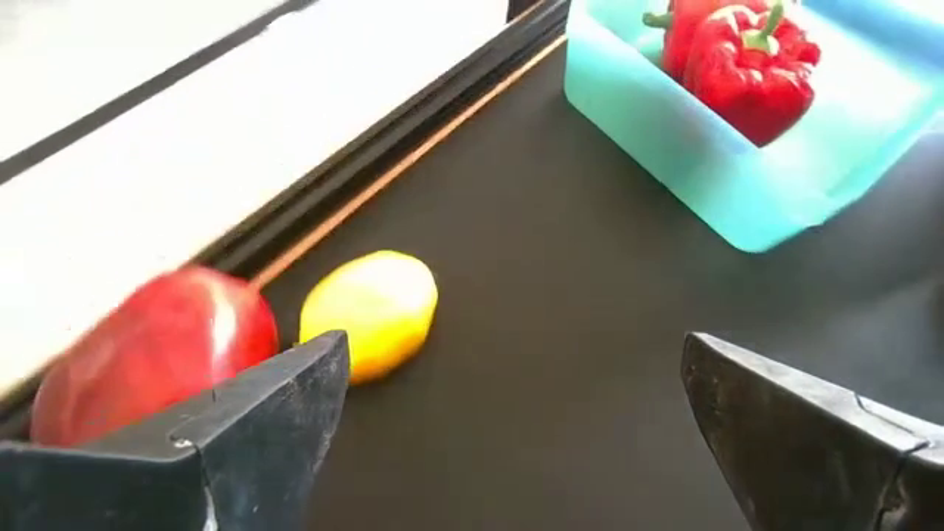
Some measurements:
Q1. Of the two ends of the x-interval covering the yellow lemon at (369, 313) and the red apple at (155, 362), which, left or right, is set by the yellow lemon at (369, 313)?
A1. right

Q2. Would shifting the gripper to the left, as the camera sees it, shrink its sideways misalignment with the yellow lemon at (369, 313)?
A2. yes

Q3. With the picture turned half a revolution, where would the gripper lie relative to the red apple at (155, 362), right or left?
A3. left

